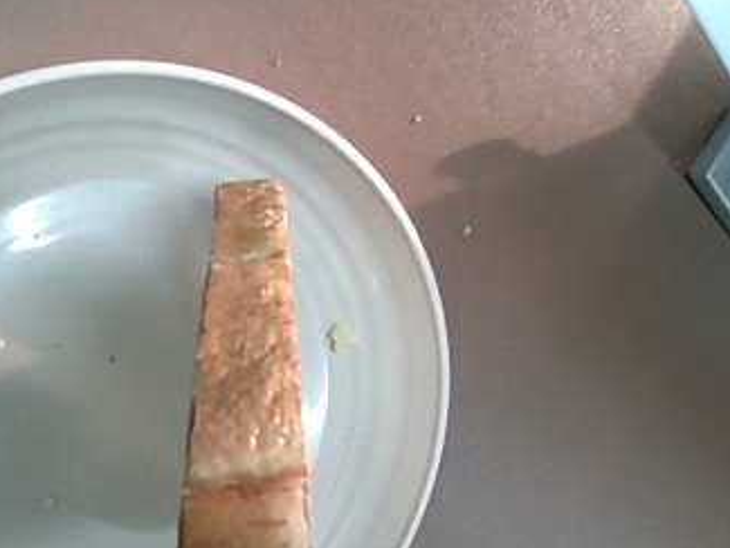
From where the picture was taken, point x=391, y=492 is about 278 mm away.
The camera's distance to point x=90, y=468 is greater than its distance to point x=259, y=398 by 93 mm.
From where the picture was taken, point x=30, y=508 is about 234 mm away.
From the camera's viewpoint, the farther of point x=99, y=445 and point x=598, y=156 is point x=598, y=156.
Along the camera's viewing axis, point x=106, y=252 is 232 mm out.
